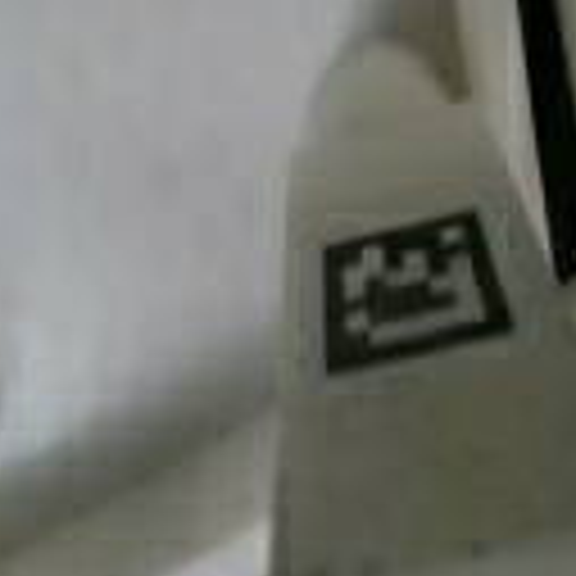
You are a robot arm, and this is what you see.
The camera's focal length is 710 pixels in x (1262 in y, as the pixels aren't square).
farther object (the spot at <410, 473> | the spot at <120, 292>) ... spot at <120, 292>
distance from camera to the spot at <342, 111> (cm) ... 13
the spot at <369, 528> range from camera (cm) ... 6
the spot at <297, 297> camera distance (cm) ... 9
